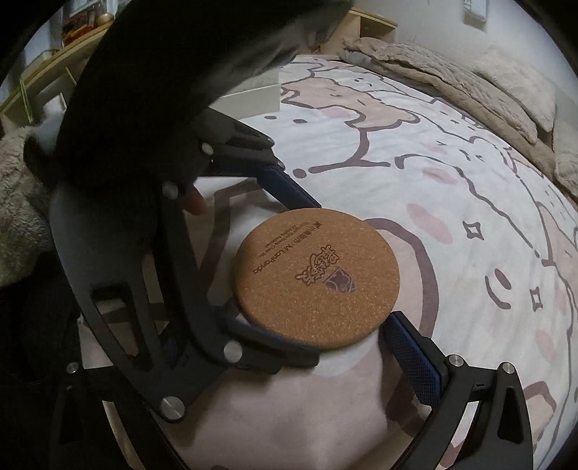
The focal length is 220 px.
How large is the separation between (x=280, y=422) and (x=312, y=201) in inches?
5.39

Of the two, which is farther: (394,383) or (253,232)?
(253,232)

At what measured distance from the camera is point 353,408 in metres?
0.082

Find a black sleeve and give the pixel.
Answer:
[145,90]

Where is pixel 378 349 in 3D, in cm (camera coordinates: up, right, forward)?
(-5.1, 4.5, 10.0)

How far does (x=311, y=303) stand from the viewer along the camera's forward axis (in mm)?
106

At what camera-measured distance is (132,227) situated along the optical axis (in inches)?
2.24

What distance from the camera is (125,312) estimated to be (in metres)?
0.113

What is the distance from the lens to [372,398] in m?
0.084

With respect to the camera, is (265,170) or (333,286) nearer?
(333,286)

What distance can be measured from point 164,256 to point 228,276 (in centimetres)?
6.3

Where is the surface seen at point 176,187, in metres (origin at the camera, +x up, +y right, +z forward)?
(0.024, -0.044, 0.075)

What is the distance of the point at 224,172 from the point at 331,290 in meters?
0.089

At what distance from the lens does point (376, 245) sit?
0.129m

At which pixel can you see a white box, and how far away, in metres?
[253, 98], 0.263 metres

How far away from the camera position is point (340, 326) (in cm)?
9.8

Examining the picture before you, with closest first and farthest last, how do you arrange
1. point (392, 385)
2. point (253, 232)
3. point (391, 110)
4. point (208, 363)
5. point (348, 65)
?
point (208, 363)
point (392, 385)
point (253, 232)
point (391, 110)
point (348, 65)

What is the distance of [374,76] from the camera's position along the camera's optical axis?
0.550 metres
